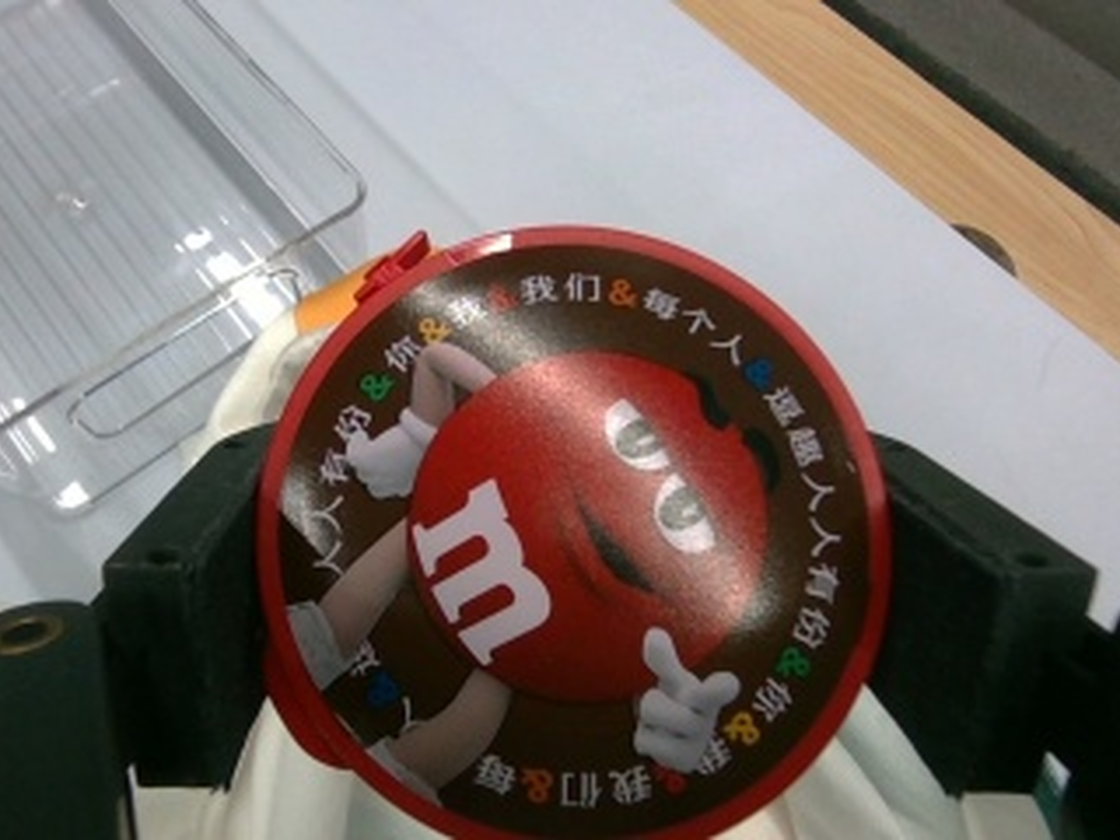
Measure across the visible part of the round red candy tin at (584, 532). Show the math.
True size ~ 6.0 cm
Edge pixels: (260, 532), (887, 532)
Size in the image = 887 - 260 = 627 px
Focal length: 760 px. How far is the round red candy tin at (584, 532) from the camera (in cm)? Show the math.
Distance from the camera = focal length * true size / size in the image = 760 * 6.0 / 627 = 7.3 cm
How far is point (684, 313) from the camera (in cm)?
7.4
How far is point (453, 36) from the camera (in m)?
0.39
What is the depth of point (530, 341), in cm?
7.3
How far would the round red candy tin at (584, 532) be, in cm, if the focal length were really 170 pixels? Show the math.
Distance from the camera = focal length * true size / size in the image = 170 * 6.0 / 627 = 1.6 cm
